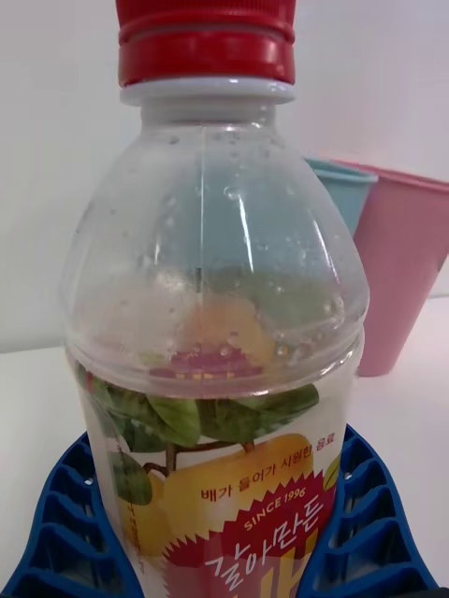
distance from pixel (85, 75) to pixel (397, 415) (mm): 426
nearer to lens (pixel (367, 33) / pixel (117, 158)): pixel (117, 158)
shallower of pixel (397, 415) and pixel (360, 127): pixel (397, 415)
